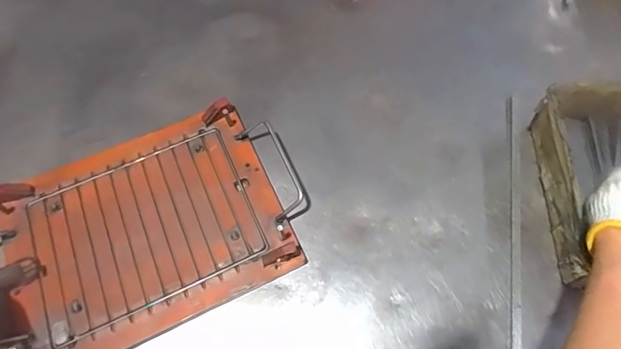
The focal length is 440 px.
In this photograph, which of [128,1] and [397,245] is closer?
[397,245]

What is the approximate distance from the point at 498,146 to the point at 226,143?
351 millimetres

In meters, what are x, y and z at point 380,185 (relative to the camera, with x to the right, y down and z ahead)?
(0.088, 0.014, 0.554)

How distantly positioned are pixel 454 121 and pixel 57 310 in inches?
20.46

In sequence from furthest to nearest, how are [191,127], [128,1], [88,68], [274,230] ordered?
[128,1] > [88,68] > [191,127] > [274,230]

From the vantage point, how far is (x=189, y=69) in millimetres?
650

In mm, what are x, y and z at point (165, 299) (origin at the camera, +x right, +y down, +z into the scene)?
(-157, 136, 496)

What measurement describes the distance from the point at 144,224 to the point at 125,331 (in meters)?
0.119

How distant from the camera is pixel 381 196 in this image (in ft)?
1.797

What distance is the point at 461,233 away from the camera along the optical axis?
0.517 m

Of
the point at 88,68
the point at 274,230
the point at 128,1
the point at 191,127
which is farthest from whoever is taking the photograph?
the point at 128,1

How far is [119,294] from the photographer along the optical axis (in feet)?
1.641

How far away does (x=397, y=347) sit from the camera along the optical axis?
0.471 metres

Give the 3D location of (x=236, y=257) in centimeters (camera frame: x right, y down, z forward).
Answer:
(-8.3, 9.5, 51.3)

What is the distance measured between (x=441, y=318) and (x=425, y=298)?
1.03 inches

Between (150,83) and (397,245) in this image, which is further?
(150,83)

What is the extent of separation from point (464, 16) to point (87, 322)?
0.645 m

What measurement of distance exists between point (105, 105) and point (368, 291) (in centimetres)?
43.8

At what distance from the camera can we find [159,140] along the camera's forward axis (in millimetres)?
587

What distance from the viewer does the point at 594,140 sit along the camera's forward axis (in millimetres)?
541

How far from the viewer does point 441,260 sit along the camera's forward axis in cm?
50.5

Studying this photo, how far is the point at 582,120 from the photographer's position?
1.799 feet

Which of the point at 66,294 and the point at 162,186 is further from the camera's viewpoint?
the point at 162,186
